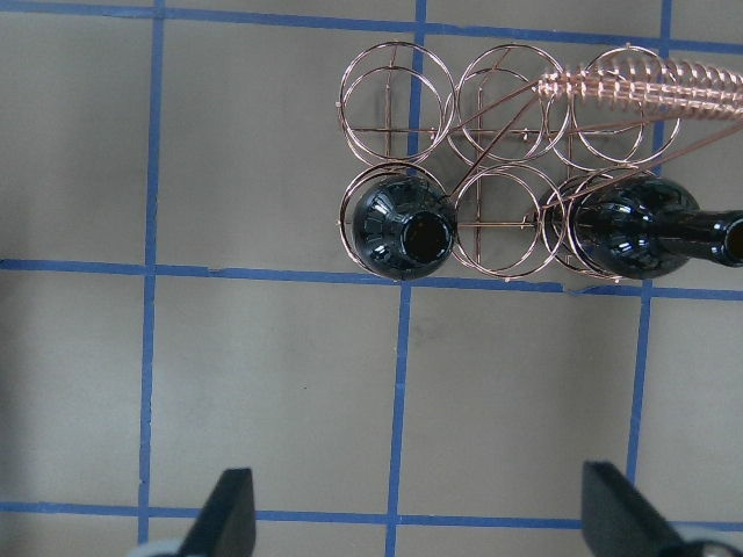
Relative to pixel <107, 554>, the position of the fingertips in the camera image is higher.
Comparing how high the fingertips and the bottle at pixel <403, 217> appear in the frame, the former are lower.
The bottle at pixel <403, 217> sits 145 mm from the gripper's fingertips.
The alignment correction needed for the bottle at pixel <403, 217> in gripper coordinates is 3 mm to the right and 79 mm up.
